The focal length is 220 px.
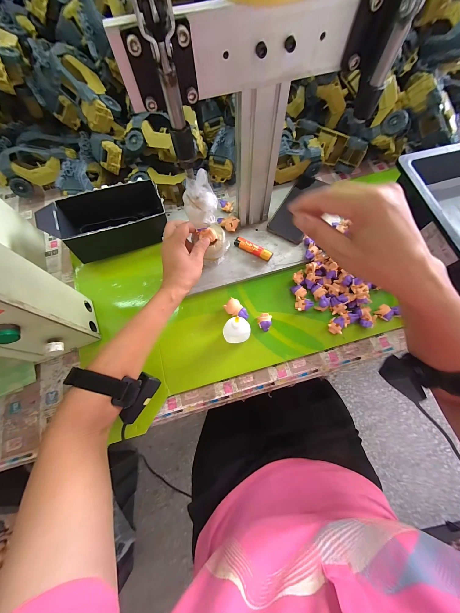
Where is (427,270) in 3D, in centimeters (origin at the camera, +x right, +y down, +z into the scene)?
(16.7, -3.0, 18.9)

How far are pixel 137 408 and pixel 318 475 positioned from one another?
0.965ft

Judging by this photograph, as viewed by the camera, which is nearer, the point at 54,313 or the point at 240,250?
the point at 54,313

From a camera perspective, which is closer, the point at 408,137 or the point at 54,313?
the point at 54,313

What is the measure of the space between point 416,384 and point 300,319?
187 mm

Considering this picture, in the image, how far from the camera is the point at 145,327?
1.008 feet

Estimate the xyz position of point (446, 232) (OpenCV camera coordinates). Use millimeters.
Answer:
(345, -119, 357)

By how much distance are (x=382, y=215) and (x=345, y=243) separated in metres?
0.035

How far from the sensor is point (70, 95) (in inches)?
17.50

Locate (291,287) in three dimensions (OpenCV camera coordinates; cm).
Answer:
(11.9, -3.7, 43.0)

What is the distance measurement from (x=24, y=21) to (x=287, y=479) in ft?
3.288

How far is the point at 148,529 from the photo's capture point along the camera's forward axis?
88.9 centimetres

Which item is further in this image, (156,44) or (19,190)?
(19,190)

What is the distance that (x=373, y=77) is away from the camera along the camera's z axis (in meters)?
0.241

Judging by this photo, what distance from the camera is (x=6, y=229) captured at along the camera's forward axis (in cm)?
39.3

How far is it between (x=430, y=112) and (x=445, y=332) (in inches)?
19.98

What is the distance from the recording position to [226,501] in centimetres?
37.1

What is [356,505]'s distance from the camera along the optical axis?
0.334 metres

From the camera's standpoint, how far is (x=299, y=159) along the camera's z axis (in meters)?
0.467

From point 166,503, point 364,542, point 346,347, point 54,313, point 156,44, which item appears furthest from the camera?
point 166,503

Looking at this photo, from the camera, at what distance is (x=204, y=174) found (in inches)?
11.69

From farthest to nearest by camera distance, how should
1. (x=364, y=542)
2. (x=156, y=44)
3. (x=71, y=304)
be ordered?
(x=71, y=304)
(x=364, y=542)
(x=156, y=44)

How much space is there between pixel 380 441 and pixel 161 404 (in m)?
0.985
